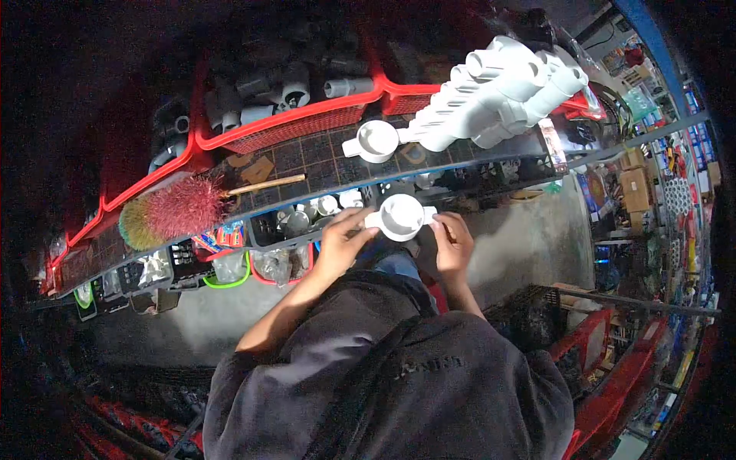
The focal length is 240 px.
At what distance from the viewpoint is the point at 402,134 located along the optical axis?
0.36 metres

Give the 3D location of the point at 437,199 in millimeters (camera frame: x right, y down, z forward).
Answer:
(236, -134, 788)

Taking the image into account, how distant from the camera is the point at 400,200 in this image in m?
0.36

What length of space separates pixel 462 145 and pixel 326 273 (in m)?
0.33

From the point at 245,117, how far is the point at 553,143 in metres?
0.63

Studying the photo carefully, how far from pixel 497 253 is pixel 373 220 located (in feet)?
4.21

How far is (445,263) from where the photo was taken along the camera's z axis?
343mm

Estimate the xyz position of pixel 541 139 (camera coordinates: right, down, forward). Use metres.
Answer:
(0.404, -0.232, 0.408)

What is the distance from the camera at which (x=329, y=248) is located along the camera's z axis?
0.33 metres

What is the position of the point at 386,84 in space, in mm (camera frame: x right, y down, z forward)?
(23, -200, 261)

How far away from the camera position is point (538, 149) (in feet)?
1.34

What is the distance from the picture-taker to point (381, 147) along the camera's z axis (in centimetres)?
36.5

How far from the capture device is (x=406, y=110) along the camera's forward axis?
1.137ft

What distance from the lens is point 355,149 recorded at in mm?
354

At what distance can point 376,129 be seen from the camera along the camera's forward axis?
14.39 inches
